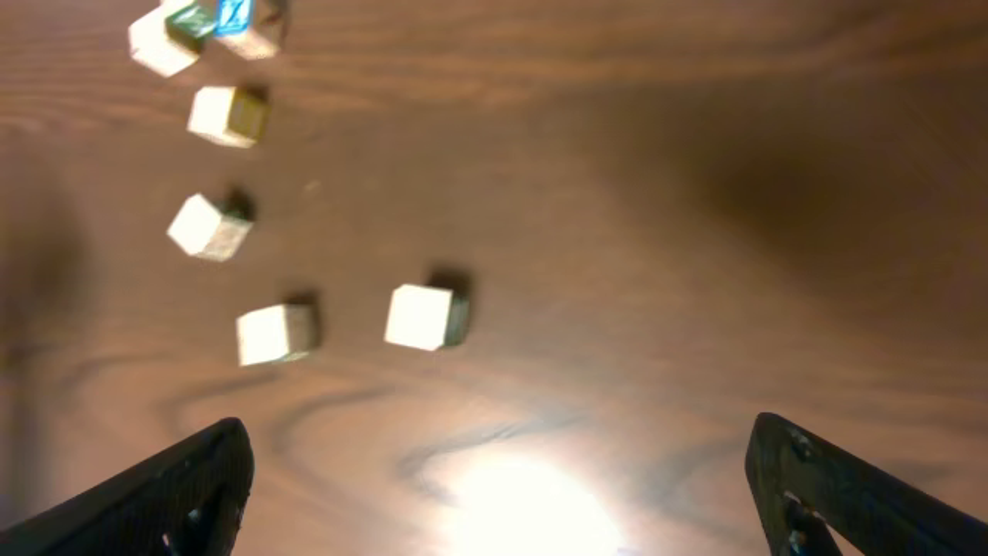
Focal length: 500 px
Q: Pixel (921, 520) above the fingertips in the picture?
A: no
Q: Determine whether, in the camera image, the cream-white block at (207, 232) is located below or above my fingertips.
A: above
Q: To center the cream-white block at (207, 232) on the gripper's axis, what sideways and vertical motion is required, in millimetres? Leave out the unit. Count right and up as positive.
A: -187, -39
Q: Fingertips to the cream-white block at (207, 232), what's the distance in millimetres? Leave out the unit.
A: 303
